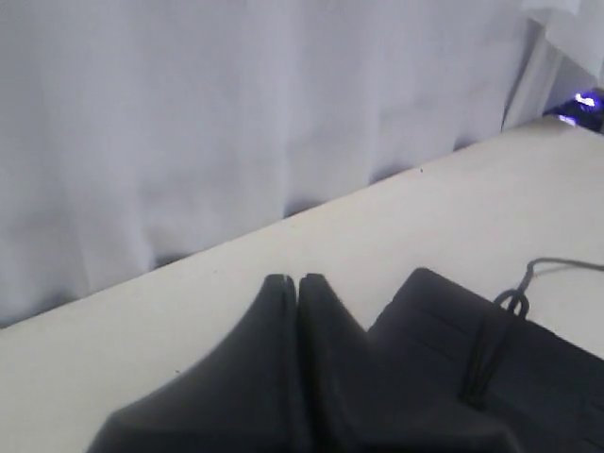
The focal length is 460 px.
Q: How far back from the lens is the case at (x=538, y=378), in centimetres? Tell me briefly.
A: 43.5 cm, roughly.
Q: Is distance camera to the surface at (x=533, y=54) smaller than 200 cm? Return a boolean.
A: true
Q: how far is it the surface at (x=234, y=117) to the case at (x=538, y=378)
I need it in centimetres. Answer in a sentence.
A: That's roughly 41.4 cm.
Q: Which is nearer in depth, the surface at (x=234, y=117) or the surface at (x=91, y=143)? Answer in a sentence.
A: The surface at (x=91, y=143) is nearer the lens.
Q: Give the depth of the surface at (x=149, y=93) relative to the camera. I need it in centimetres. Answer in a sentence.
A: It's about 47.1 cm away.
